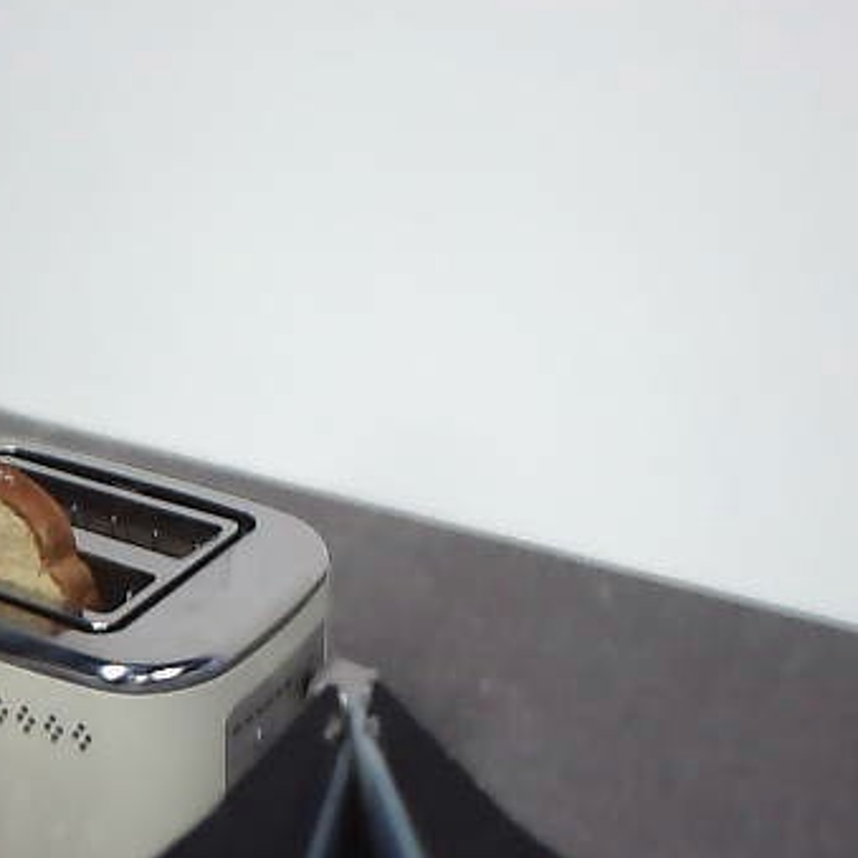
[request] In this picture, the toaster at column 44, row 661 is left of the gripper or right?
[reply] left
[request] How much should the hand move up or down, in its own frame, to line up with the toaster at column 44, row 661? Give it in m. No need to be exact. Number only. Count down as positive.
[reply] 0.15
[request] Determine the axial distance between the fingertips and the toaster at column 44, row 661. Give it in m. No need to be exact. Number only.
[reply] 0.28
